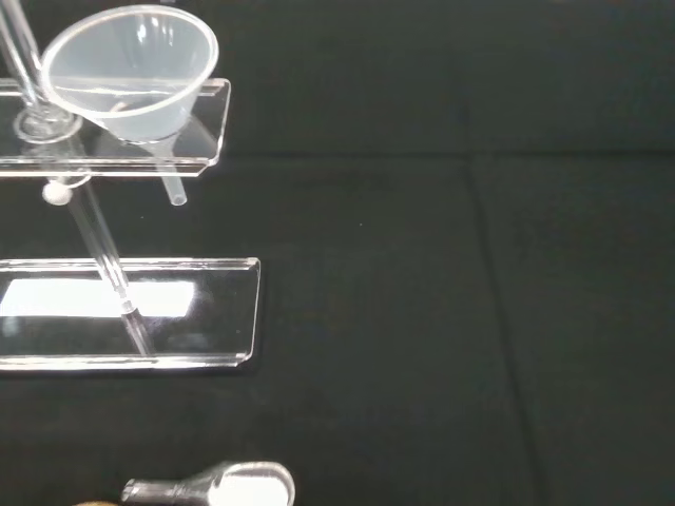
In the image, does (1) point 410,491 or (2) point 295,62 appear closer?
(1) point 410,491

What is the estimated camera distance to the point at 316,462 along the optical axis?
42.5 centimetres

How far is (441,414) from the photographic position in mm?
449

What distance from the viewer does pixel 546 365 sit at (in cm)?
47.6

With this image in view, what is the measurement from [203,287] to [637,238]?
0.371 metres

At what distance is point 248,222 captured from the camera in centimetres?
56.9

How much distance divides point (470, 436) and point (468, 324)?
93 mm

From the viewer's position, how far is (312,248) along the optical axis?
54.9 cm

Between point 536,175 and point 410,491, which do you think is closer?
point 410,491

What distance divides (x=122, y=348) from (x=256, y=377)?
0.340 feet

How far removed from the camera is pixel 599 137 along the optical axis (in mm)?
650

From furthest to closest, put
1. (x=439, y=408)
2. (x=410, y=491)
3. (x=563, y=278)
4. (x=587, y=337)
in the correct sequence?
(x=563, y=278) → (x=587, y=337) → (x=439, y=408) → (x=410, y=491)

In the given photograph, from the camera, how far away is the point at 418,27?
784 mm

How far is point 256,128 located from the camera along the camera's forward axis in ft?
2.153

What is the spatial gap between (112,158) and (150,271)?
198 mm

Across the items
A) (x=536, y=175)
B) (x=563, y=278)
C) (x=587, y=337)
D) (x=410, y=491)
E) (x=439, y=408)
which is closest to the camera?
(x=410, y=491)

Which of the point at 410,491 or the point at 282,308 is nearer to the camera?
the point at 410,491

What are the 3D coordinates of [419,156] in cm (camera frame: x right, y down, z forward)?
(7.7, -9.6, 62.9)

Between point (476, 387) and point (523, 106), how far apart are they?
347mm

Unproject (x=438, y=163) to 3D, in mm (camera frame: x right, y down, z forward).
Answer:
(94, -87, 622)

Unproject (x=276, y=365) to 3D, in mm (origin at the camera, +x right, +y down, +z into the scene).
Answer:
(-47, 82, 473)

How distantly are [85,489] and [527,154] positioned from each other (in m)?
0.477

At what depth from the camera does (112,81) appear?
1.174 feet
